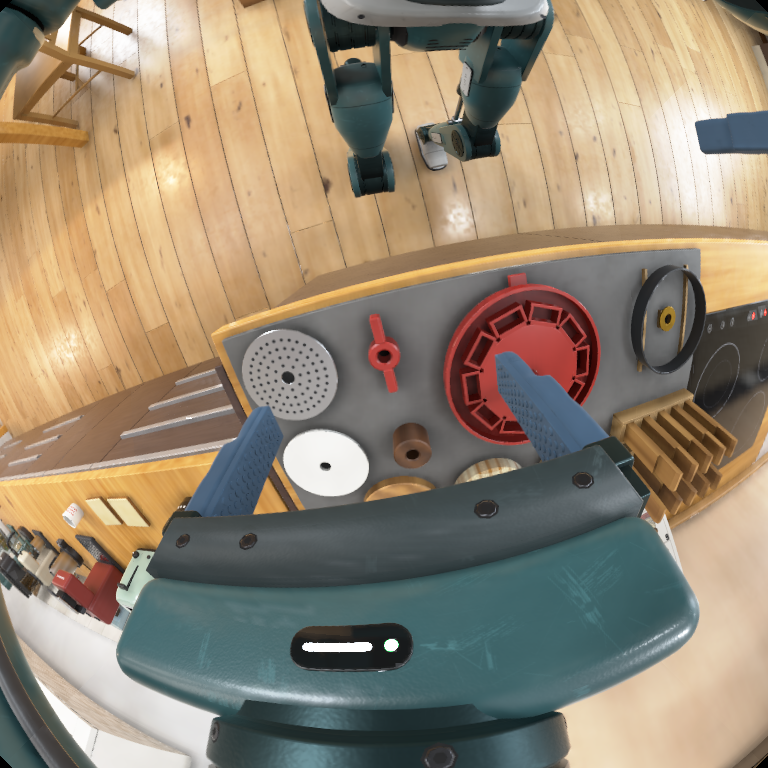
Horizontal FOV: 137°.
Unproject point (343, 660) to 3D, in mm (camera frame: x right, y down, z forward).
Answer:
(-6, 40, 34)

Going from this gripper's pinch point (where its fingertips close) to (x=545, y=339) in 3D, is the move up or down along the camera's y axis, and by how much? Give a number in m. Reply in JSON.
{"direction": "up", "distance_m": 0.063}

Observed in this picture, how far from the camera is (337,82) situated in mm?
349

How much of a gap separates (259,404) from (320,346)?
4.98 inches

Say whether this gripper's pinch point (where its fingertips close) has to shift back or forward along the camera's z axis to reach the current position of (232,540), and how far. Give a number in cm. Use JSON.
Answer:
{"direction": "back", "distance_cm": 9.1}

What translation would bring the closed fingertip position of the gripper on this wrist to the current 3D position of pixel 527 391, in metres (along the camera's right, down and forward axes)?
(0.053, -0.004, -0.043)

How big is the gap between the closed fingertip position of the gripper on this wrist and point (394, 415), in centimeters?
29.9

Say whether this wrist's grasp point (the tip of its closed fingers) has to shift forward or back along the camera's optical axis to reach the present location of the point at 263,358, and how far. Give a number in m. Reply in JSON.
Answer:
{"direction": "forward", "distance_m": 0.242}

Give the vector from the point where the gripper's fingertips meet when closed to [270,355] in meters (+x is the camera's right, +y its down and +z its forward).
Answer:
(-0.144, -0.043, 0.241)

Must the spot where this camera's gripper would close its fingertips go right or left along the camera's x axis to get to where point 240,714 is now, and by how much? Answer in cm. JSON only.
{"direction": "left", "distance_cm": 2.1}

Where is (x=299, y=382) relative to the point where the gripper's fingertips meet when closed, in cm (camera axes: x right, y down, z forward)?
(-11.0, -0.9, 25.8)

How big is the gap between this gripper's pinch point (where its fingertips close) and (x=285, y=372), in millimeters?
297

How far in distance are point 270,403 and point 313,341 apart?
0.11 m

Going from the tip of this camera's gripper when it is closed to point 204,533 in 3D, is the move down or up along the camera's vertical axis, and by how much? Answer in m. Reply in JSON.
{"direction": "down", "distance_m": 0.030}

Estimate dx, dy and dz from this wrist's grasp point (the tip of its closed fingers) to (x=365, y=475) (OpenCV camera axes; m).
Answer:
(-0.028, 0.134, 0.329)

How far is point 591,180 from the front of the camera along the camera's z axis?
1010 mm

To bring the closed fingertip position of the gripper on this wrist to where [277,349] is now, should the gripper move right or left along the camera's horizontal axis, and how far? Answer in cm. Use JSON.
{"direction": "left", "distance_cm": 13.4}

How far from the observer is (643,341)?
39.0 centimetres

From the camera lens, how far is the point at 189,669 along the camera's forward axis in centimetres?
3.2

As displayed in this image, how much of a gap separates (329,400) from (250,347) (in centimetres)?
12.6
